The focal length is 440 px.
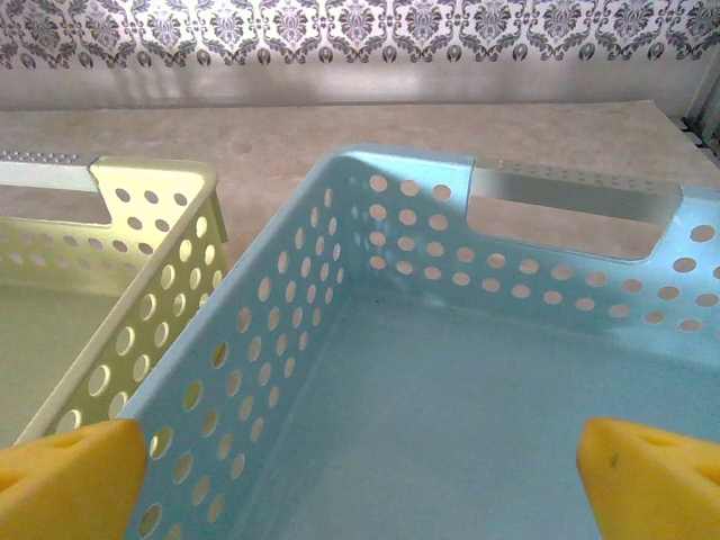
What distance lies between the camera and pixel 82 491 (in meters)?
0.07

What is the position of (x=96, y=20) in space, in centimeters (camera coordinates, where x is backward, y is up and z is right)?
(-40.5, 23.5, -24.5)

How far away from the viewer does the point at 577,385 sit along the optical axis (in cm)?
19.9

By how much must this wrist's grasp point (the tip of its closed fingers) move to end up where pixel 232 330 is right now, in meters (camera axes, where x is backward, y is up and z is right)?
(-0.047, 0.018, -0.041)

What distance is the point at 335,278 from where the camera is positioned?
220 mm

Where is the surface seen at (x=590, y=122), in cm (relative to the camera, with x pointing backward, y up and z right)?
(-38.7, 13.5, 20.3)

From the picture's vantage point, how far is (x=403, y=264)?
227 millimetres

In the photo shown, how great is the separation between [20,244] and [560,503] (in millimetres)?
303

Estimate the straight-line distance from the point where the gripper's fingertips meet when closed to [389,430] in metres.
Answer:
0.10

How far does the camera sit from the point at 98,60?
0.43 m

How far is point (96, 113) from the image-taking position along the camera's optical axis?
1.434 feet

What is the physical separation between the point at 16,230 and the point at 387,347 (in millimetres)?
216

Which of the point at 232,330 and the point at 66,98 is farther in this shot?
the point at 66,98

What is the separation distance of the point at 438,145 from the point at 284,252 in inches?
9.50

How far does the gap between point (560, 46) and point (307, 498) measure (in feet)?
1.39

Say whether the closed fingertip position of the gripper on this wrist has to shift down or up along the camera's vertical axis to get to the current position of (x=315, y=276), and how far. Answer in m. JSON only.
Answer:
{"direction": "up", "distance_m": 0.035}

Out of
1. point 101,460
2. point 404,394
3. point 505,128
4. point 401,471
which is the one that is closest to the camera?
point 101,460

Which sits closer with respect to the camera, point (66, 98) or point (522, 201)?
point (522, 201)

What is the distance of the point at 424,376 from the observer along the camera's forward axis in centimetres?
20.5

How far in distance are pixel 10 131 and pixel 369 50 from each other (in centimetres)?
34.8

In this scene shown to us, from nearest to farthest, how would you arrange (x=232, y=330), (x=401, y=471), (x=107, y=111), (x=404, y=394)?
(x=232, y=330)
(x=401, y=471)
(x=404, y=394)
(x=107, y=111)

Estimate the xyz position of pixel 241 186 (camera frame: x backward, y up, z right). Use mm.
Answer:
(-332, 67, -89)

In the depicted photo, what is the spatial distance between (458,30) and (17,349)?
0.41 metres

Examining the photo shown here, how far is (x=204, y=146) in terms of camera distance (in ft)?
1.24

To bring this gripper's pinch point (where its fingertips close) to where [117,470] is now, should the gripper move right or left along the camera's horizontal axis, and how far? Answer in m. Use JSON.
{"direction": "left", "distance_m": 0.047}

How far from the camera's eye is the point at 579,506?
0.534ft

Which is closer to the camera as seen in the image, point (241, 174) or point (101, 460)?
point (101, 460)
